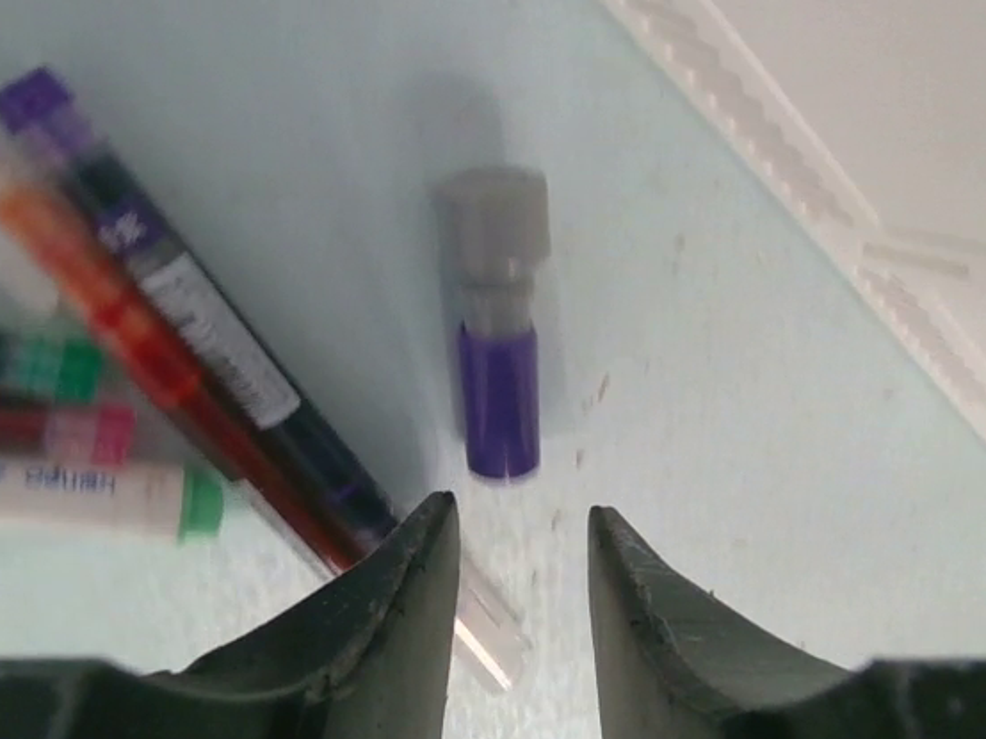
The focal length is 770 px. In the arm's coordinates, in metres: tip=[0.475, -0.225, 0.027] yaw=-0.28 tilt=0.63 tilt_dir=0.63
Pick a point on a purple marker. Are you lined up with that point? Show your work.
Purple marker: at (497, 196)
Spot straight below the gripper: (491, 492)
Error right in the image ≈ -0.003 m
Error up in the image ≈ 0.062 m
Image right, in the arm's axes = (cos(yaw), sin(yaw)) = (cos(-0.28), sin(-0.28)) = (0.961, -0.276)
Image up, in the arm's axes = (-sin(yaw), cos(yaw)) = (0.276, 0.961)
Move = error right × image right + error up × image up = -0.003 × (0.961, -0.276) + 0.062 × (0.276, 0.961) = (0.014, 0.060) m
Target = tip + move = (0.475, -0.225) + (0.014, 0.060) = (0.489, -0.165) m
Length of the move = √(0.014² + 0.060²) = 0.062 m
Lined up (within 0.02 m)? 0.062 ≥ 0.02, so no
